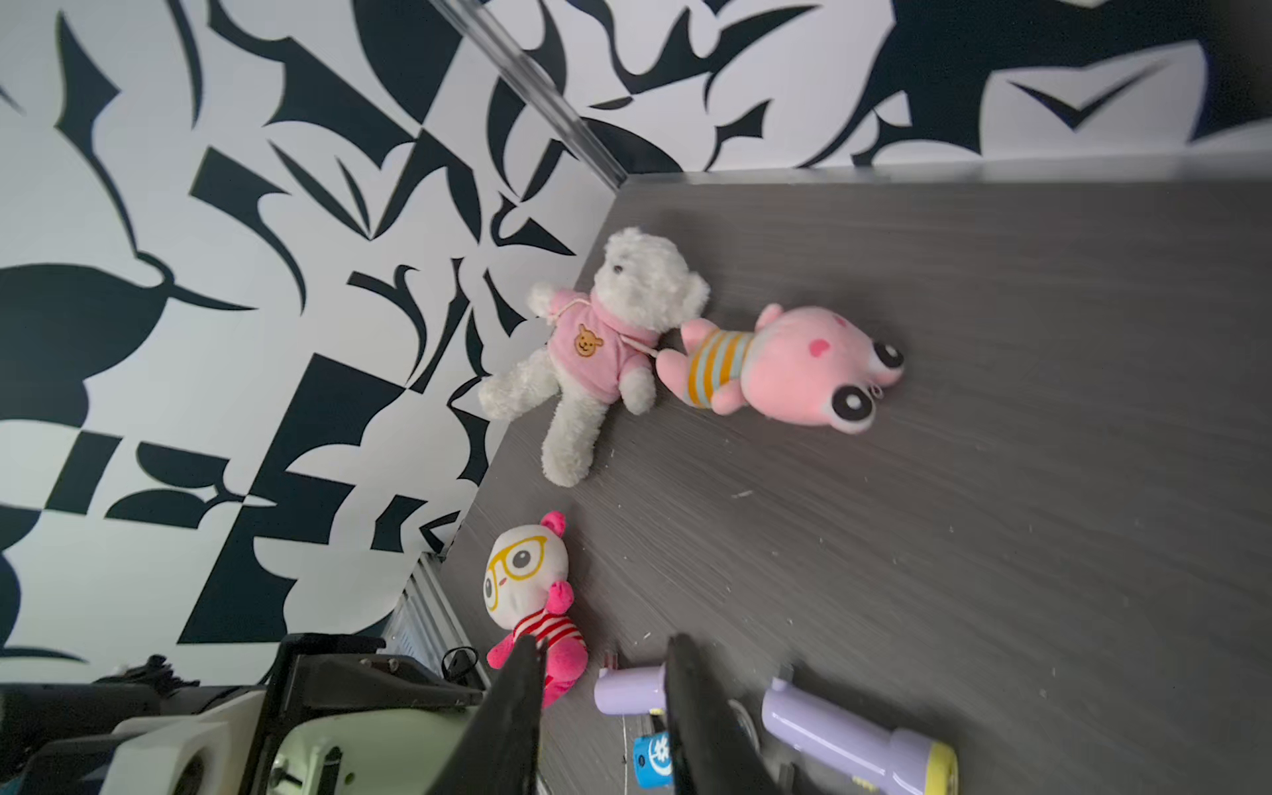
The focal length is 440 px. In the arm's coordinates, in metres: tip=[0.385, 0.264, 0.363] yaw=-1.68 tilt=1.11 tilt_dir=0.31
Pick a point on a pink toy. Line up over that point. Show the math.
Pink toy: pixel (810, 371)
Spot straight below the gripper: (913, 660)
Error right in the picture ≈ -0.005 m
Error up in the picture ≈ 0.190 m
Picture right, in the arm's axes = (cos(yaw), sin(yaw)) = (cos(-1.68), sin(-1.68)) = (-0.109, -0.994)
Picture up, in the arm's axes = (-sin(yaw), cos(yaw)) = (0.994, -0.109)
Move = error right · picture right + error up · picture up = -0.005 · (-0.109, -0.994) + 0.190 · (0.994, -0.109) = (0.189, -0.016) m
New position = tip + move = (0.385, 0.264) + (0.189, -0.016) = (0.574, 0.248) m
Length of the move = √(0.189² + (-0.016)²) = 0.190 m
Lined up before the move (within 0.02 m)? 0.190 ≥ 0.02, so no
